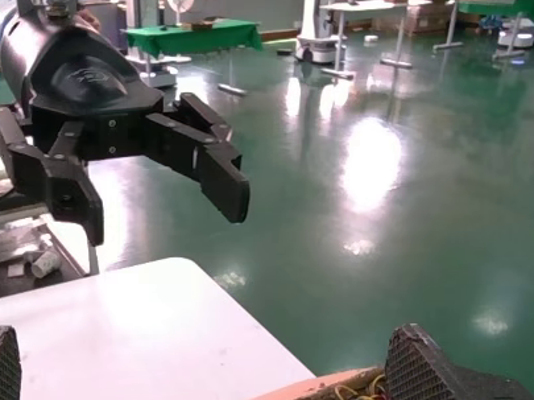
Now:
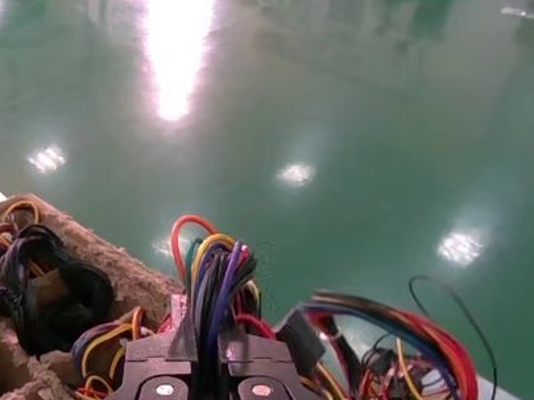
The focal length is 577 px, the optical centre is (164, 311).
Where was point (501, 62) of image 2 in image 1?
out of view
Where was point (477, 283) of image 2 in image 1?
out of view
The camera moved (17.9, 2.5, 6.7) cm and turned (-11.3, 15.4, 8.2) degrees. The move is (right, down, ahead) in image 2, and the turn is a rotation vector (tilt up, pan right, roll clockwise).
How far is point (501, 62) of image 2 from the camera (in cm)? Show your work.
Match in image 1: out of view, so can't triangulate
Depth: about 296.5 cm
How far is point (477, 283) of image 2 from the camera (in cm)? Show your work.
Match in image 1: out of view, so can't triangulate
Depth: about 176.6 cm
